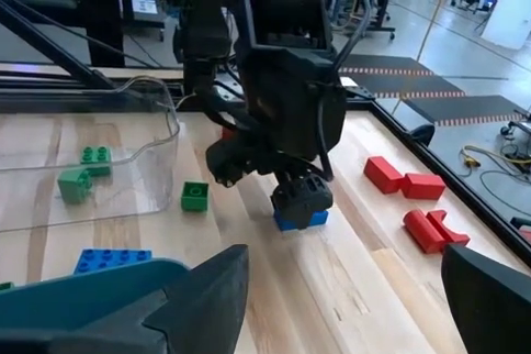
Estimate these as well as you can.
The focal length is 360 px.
From the camera's view, to catch the blue block at pixel (98, 258) before it topples sideways into the green block at pixel (194, 191), put the support on its right or left side? -> right
Nudge the blue block at pixel (98, 258) a little leftward in the picture: are the green block at pixel (194, 191) and the blue block at pixel (98, 258) then closer together or further apart? -> further apart
